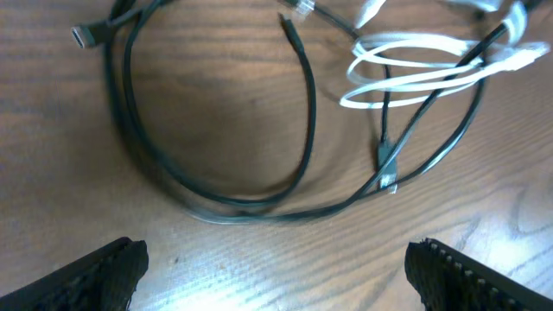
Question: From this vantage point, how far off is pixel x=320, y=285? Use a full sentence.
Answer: The z-distance from the camera to pixel x=320, y=285 is 203 mm.

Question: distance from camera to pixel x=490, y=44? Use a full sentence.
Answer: Measured from the camera, pixel x=490, y=44 is 330 mm away.

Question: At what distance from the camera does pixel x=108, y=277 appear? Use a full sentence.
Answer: In this image, the depth of pixel x=108, y=277 is roughly 75 mm.

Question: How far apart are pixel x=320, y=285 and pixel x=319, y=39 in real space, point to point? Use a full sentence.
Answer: Taking depth into account, pixel x=320, y=285 and pixel x=319, y=39 are 199 mm apart.

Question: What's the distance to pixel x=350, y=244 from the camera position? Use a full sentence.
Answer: Along the camera's viewing axis, pixel x=350, y=244 is 218 mm out.

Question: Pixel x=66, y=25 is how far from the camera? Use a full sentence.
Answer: The camera is separated from pixel x=66, y=25 by 173 mm.

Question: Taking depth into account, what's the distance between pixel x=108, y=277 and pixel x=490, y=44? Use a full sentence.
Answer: As the crow flies, pixel x=108, y=277 to pixel x=490, y=44 is 425 mm.

